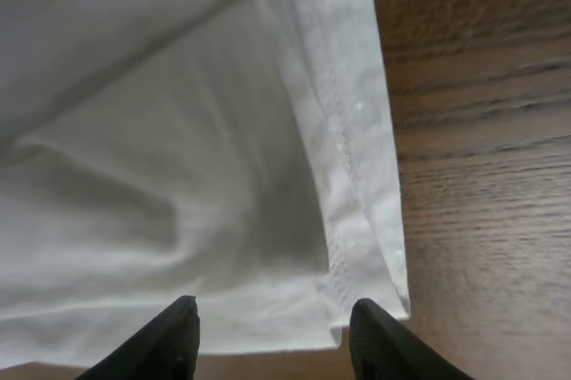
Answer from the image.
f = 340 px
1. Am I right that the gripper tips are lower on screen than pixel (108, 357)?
no
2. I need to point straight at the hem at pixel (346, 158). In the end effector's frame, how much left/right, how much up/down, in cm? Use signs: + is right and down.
(+2.1, -3.8)
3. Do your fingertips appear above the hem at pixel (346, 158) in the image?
no
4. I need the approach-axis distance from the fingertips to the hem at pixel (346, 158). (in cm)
2.1
